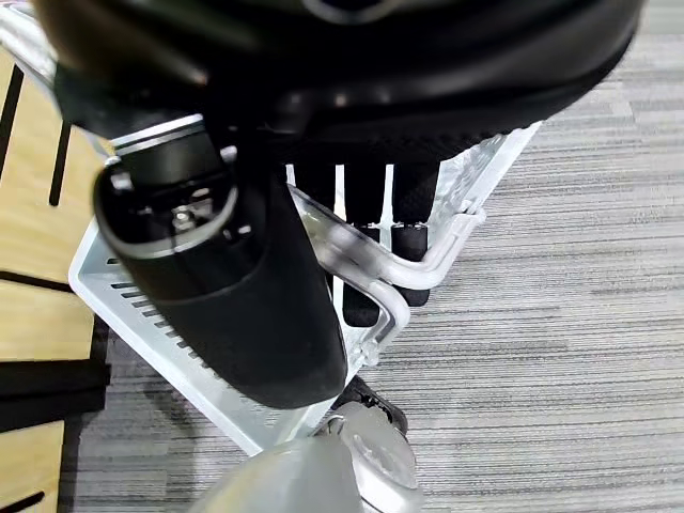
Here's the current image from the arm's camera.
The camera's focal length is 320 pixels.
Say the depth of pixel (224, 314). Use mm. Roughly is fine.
60mm
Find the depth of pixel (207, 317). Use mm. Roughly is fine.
60mm
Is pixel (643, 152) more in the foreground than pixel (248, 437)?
No
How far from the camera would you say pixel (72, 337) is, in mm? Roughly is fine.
526mm
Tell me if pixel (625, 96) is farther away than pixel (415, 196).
Yes
